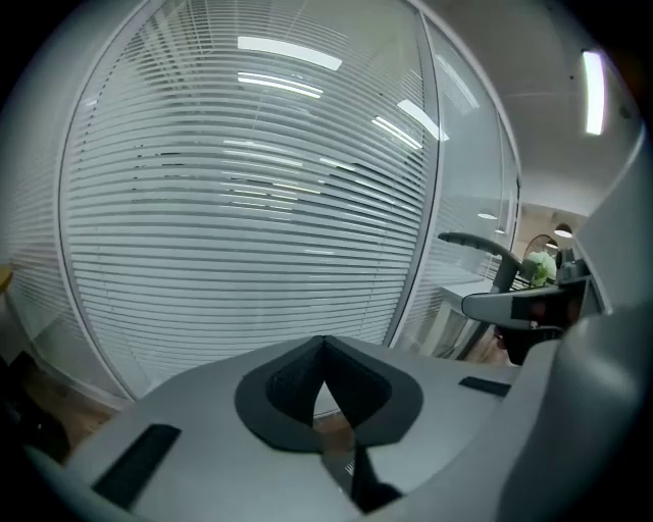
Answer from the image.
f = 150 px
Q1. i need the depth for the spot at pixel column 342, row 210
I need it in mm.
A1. Approximately 345 millimeters

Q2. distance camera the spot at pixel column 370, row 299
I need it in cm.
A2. Approximately 45.4 centimeters

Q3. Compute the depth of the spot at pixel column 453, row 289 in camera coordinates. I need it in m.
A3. Approximately 0.552 meters

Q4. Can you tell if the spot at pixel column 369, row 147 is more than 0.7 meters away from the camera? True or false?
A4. False

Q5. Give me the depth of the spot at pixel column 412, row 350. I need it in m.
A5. Approximately 0.679 meters

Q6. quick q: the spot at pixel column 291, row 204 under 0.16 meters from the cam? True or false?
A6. False

